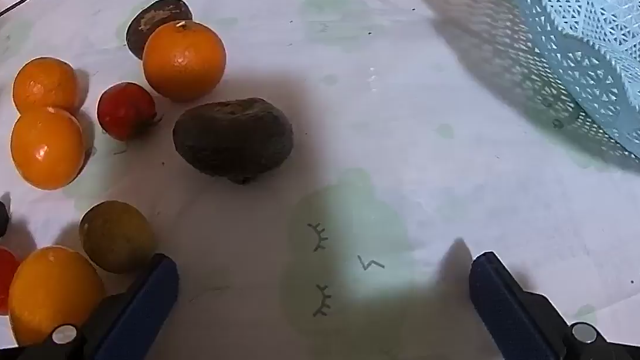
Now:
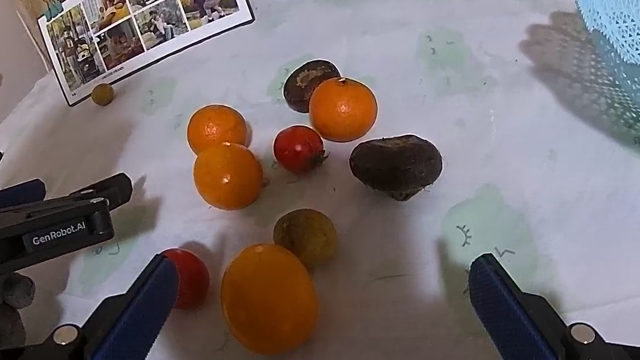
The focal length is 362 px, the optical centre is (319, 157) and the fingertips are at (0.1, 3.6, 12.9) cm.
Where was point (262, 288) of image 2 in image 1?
[39, 312]
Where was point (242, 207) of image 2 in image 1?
[62, 185]
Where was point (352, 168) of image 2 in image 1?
[175, 144]
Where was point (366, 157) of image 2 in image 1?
[188, 132]
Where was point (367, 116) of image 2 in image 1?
[208, 71]
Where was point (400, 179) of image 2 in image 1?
[234, 160]
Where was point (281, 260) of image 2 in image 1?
[71, 273]
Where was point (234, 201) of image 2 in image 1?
[51, 179]
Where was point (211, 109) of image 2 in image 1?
[36, 64]
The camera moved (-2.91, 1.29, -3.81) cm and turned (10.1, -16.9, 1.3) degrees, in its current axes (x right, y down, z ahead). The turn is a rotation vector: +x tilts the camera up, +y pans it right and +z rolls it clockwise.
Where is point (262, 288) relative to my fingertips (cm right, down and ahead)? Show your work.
In image 1: (39, 312)
Lens distortion: too large to triangulate
Depth by eye ≈ 12.2 cm
Right of the camera ≈ -2.1 cm
Down from the camera ≈ 4.7 cm
Offset = (right, down, depth) - fingertips = (-2.1, 4.7, 12.2) - (0.1, 3.6, 12.9) = (-2.2, 1.1, -0.7) cm
Between the fingers? maybe
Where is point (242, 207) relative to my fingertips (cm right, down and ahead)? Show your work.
In image 1: (62, 185)
Lens distortion: too large to triangulate
Depth by eye ≈ 18.7 cm
Right of the camera = (x - centre x) · depth / focal length = (242 - 319) · 18.7 / 362 = -4.0 cm
Down from the camera = (y - centre y) · depth / focal length = (207 - 157) · 18.7 / 362 = 2.6 cm
Offset = (right, down, depth) - fingertips = (-4.0, 2.6, 18.7) - (0.1, 3.6, 12.9) = (-4.1, -1.0, 5.8) cm
Between the fingers? no
